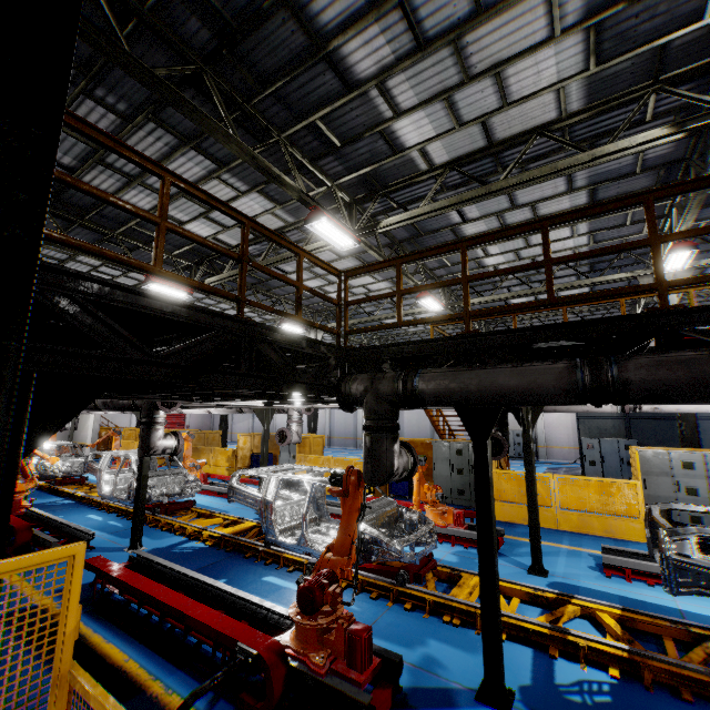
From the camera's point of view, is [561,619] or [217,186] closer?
[561,619]

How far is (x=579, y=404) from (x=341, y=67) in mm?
6681

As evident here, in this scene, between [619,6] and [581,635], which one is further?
[619,6]

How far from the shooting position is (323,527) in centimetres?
880

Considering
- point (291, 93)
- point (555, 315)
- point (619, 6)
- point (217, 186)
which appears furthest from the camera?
point (555, 315)

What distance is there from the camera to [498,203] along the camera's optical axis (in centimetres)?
1022

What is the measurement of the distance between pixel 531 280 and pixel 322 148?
11685mm

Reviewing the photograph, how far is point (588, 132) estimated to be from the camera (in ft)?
25.2

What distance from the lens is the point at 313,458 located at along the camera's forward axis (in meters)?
15.2

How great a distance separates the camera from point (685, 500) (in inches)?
379

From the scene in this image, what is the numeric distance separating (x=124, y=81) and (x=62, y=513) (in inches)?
490

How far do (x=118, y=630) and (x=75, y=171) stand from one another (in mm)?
10072

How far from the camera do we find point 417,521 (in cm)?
742

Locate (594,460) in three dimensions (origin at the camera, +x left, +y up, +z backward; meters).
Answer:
(-10.94, -4.85, -16.25)

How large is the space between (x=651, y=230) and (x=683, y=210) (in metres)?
7.41

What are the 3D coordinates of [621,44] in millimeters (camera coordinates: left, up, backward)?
(-4410, 5125, -5867)

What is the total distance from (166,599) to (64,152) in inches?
385

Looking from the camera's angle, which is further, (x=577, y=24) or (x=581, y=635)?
(x=577, y=24)

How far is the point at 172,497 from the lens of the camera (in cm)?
1071

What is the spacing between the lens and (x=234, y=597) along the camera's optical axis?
223 inches

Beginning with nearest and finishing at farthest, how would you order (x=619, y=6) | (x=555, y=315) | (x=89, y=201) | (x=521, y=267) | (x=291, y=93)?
(x=521, y=267), (x=619, y=6), (x=291, y=93), (x=89, y=201), (x=555, y=315)

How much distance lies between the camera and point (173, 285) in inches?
515

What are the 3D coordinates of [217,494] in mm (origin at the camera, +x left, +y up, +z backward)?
(5334, -5420, -13820)
